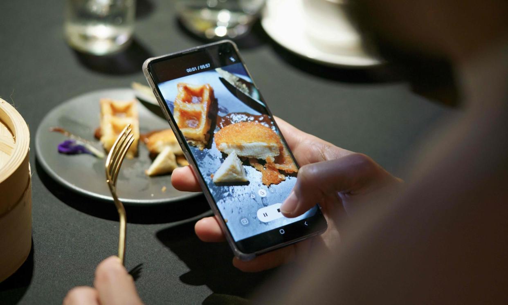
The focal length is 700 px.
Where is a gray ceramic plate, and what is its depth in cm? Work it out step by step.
Pixel: (92, 166)
Endpoints: (44, 119), (182, 199)
Size in pixels = sqrt((182 - 44)**2 + (199 - 119)**2) = 160 px
True size ~ 13.2 cm
Depth = focal length * true size / size in pixels = 700 * 13.2 / 160 = 57.8 cm
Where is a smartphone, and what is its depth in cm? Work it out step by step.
Pixel: (231, 145)
Endpoints: (183, 51), (283, 246)
Size in pixels = sqrt((283 - 183)**2 + (246 - 51)**2) = 219 px
True size ~ 16.9 cm
Depth = focal length * true size / size in pixels = 700 * 16.9 / 219 = 54.0 cm
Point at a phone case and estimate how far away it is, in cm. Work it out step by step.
Pixel: (193, 164)
Endpoints: (165, 54), (255, 256)
Size in pixels = sqrt((255 - 165)**2 + (256 - 54)**2) = 221 px
True size ~ 16.2 cm
Depth = focal length * true size / size in pixels = 700 * 16.2 / 221 = 51.3 cm
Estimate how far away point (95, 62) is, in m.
0.73
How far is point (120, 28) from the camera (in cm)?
75.0
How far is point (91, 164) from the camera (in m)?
0.58
